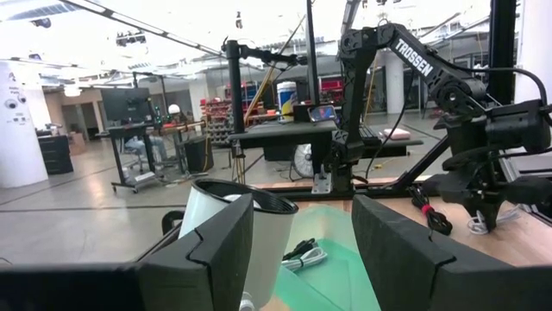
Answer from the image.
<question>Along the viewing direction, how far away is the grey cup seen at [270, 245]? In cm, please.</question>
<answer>around 24.8 cm</answer>
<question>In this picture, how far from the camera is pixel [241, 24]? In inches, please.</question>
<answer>around 173.3 in</answer>
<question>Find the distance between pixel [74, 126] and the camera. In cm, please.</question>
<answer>around 483.7 cm</answer>
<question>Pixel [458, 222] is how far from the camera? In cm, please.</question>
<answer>around 55.2 cm</answer>
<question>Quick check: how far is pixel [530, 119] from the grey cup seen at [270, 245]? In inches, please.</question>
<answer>around 16.3 in</answer>
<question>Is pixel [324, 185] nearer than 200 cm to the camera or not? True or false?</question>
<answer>true</answer>
